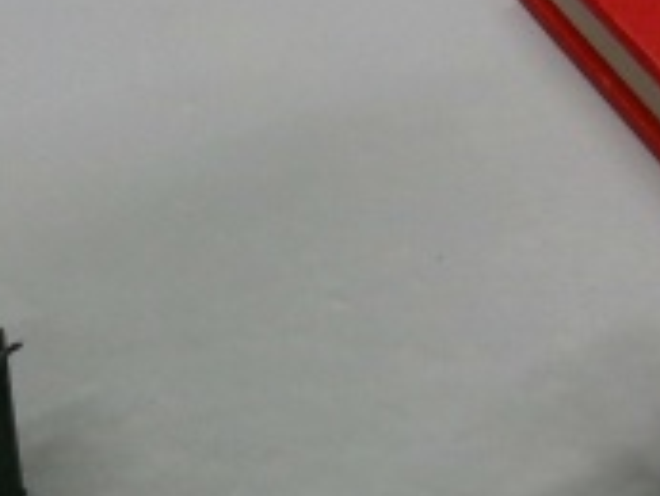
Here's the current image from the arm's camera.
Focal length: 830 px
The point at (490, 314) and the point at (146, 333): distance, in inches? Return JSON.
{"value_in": 1.8}
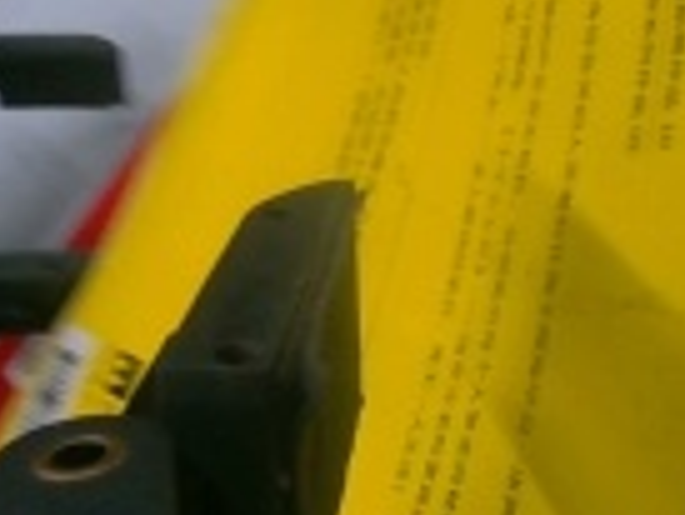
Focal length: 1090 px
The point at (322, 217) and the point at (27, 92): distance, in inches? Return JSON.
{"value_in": 10.5}
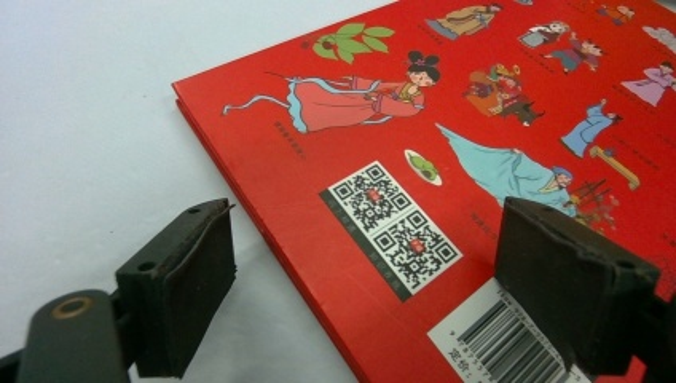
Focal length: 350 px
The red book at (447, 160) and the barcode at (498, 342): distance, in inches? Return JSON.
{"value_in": 2.4}
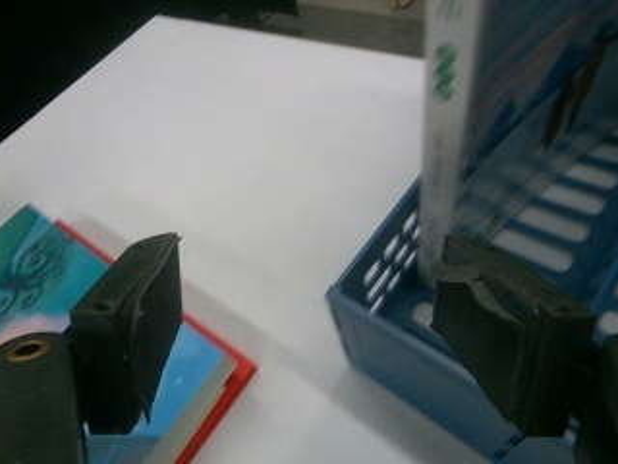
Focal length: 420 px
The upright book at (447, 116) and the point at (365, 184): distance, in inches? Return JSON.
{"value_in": 6.6}
